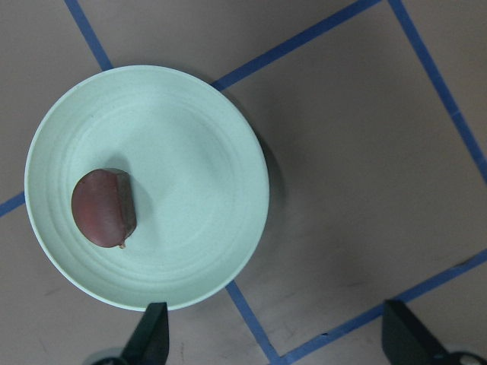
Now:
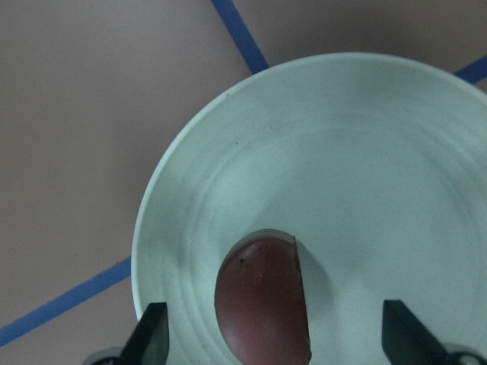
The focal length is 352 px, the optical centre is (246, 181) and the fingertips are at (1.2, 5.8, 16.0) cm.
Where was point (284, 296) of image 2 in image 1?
[107, 200]
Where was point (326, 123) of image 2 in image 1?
[147, 105]
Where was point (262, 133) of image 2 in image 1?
[108, 110]
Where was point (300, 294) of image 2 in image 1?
[119, 200]
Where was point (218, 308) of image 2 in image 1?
[72, 210]
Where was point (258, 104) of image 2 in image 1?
[102, 92]
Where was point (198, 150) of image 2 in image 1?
[66, 120]
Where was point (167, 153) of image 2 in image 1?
[42, 122]
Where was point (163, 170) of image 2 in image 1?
[42, 132]
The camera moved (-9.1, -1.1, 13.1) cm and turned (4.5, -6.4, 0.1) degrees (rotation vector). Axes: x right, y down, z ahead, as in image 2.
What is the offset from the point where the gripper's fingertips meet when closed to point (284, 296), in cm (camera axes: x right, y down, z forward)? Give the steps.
Same point in image 1: (107, 200)
Lens distortion: small
With the camera's turn undone = (107, 200) rotated by (-4.5, 6.4, -0.1) degrees = (150, 227)
Shift in x = 150 − 284 = -134 px
Pixels from centre = 150 − 246 = -96 px
Depth = (focal length × move right − pixels from centre × move ahead) ÷ shift = (352 × (-9.1) − (-96) × 13.1) ÷ (-134) = (-3203.2 − (-1257.6)) ÷ (-134) = -1945.6 ÷ (-134) = 14.5 cm
Right of the camera = (x − centre x) × depth ÷ focal length = (284 − 246) × 14.5 ÷ 352 = 1.6 cm
Down from the camera = (y − centre y) × depth ÷ focal length = (296 − 181) × 14.5 ÷ 352 = 4.7 cm
Offset = (right, down, depth) − fingertips = (1.6, 4.7, 14.5) − (1.2, 5.8, 16.0) = (0.4, -1.1, -1.5) cm
Between the fingers? maybe
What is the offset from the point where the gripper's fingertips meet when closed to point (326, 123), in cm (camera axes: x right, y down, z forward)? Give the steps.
Same point in image 1: (147, 105)
Lens distortion: small
With the camera's turn undone = (147, 105) rotated by (-4.5, 6.4, -0.1) degrees = (189, 135)
Shift in x = 189 − 326 = -137 px
Pixels from centre = 189 − 246 = -57 px
Depth = (focal length × move right − pixels from centre × move ahead) ÷ shift = (352 × (-9.1) − (-57) × 13.1) ÷ (-137) = (-3203.2 − (-746.7)) ÷ (-137) = -2456.5 ÷ (-137) = 17.9 cm
Right of the camera = (x − centre x) × depth ÷ focal length = (326 − 246) × 17.9 ÷ 352 = 4.1 cm
Down from the camera = (y − centre y) × depth ÷ focal length = (123 − 181) × 17.9 ÷ 352 = -2.9 cm
Offset = (right, down, depth) − fingertips = (4.1, -2.9, 17.9) − (1.2, 5.8, 16.0) = (2.9, -8.7, 1.9) cm
Between the fingers? no
